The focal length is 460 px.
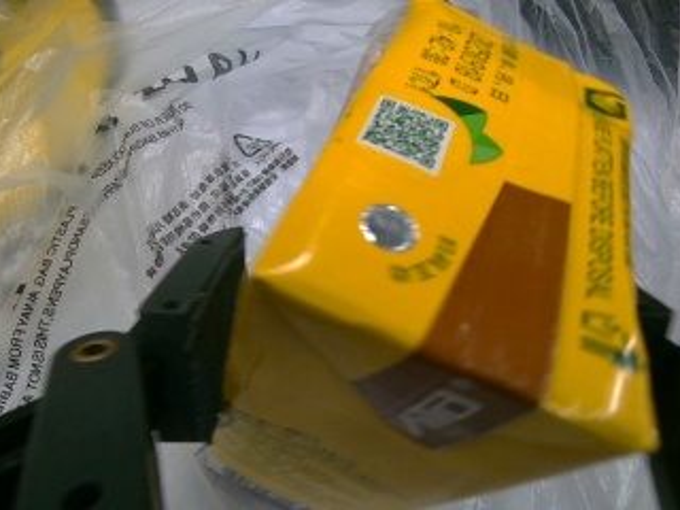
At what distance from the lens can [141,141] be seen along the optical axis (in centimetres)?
15.6

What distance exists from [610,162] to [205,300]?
60 mm

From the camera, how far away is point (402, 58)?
6.4cm

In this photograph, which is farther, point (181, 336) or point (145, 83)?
point (145, 83)

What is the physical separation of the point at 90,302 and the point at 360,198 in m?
0.12

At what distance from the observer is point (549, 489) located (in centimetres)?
14.7

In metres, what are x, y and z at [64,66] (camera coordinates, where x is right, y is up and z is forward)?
(-0.085, 0.058, 0.141)

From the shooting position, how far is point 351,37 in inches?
8.78

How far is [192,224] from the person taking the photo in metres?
0.16

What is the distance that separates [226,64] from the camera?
0.584 ft

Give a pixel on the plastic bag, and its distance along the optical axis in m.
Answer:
(200, 128), 0.171 m

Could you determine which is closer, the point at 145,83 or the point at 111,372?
the point at 111,372

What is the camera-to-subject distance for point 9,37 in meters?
0.12

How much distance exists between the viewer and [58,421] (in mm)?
55

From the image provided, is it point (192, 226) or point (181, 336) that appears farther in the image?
point (192, 226)

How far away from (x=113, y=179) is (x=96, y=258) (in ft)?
0.09

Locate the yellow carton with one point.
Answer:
(455, 264)

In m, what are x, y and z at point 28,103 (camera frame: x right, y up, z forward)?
(-0.091, 0.044, 0.132)
